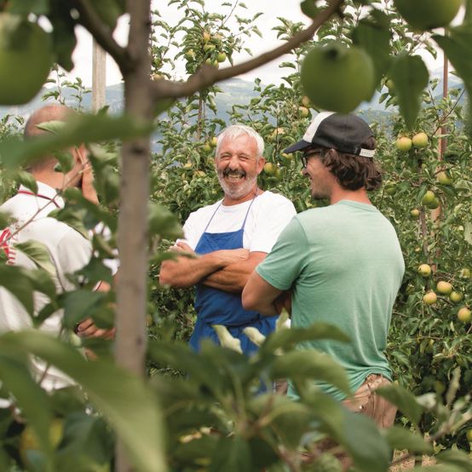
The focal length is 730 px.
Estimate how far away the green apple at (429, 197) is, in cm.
418.8
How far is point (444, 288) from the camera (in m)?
4.18
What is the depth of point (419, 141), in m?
4.16
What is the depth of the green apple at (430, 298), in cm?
415.6
